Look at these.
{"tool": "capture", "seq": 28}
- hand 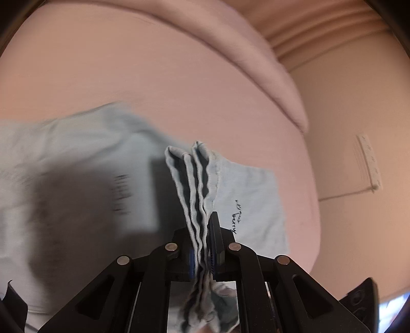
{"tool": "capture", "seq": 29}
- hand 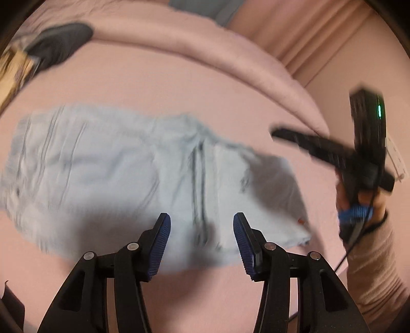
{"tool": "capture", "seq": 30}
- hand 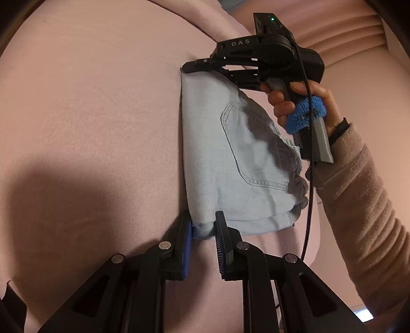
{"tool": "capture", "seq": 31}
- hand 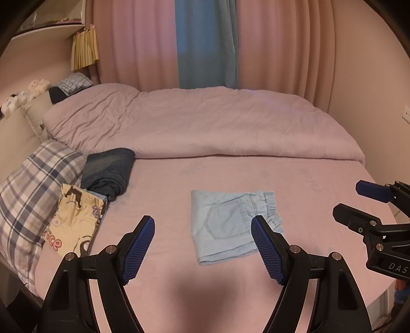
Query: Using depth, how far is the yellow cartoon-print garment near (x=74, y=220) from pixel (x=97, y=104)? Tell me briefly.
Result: approx 71.1 centimeters
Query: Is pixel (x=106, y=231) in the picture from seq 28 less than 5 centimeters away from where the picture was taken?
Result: nope
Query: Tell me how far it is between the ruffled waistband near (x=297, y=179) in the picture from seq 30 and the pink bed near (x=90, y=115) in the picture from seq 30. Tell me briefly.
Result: Around 25.4 centimeters, point to point.
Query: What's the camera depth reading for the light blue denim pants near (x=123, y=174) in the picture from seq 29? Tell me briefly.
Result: Around 17.4 centimeters.
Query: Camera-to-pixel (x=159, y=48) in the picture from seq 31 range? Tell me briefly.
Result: 91.7 centimeters from the camera.
